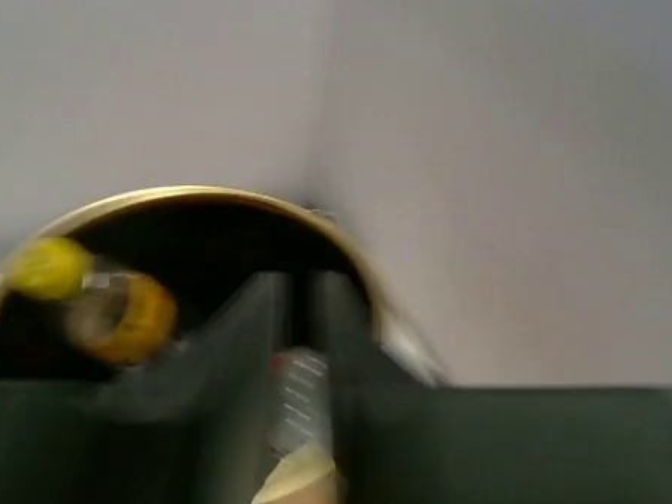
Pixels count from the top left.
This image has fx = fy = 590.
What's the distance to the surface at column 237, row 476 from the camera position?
0.071 meters.
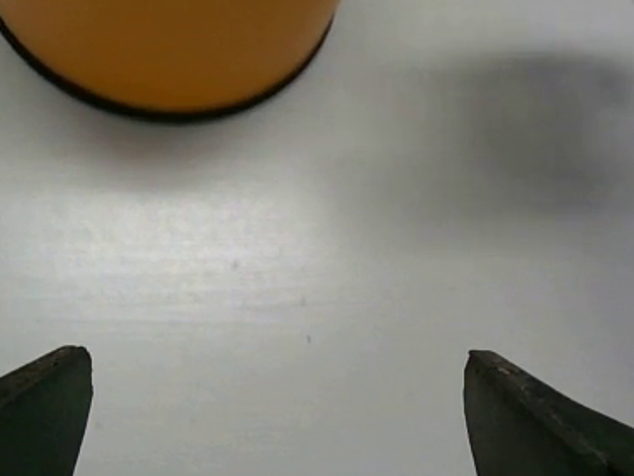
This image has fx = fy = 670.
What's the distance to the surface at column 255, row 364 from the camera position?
0.404 meters.
